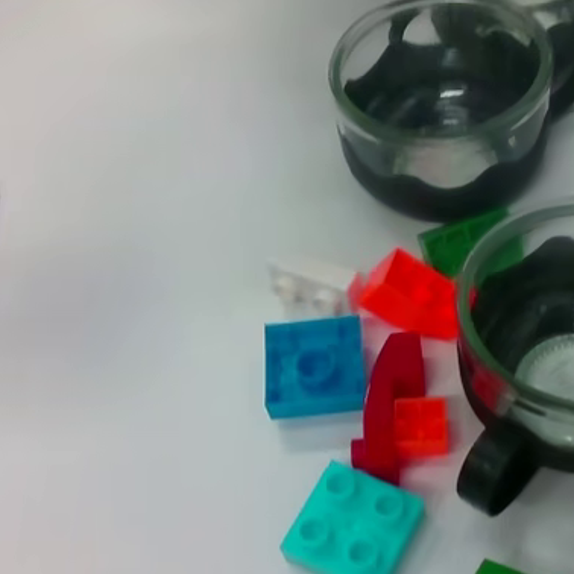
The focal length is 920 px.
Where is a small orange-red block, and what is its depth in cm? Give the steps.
Pixel: (421, 424)
Endpoints: (418, 398), (423, 456)
Span in the image = sqrt((423 - 418)^2 + (456 - 398)^2) = 58 px
Actual span: about 1.8 cm
Depth = focal length * actual span / span in the image = 920 * 1.8 / 58 = 28.6 cm
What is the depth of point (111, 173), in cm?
36.5
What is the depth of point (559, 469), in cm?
26.2
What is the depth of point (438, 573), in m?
0.26
